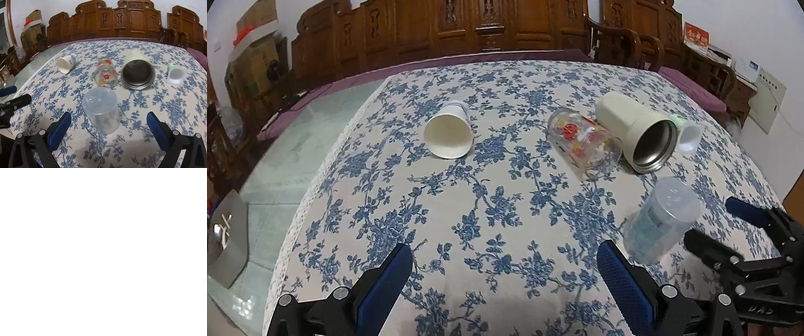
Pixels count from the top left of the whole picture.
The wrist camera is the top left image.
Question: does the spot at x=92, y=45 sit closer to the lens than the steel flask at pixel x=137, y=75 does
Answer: nope

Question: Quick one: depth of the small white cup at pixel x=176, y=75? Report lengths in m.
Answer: around 0.226 m

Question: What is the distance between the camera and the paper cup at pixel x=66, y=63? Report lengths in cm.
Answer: around 34.6 cm

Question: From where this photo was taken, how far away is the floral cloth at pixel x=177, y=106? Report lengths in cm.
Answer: around 18.2 cm

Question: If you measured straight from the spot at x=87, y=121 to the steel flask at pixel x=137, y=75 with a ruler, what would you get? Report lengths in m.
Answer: around 0.182 m

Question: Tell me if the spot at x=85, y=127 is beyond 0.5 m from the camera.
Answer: nope

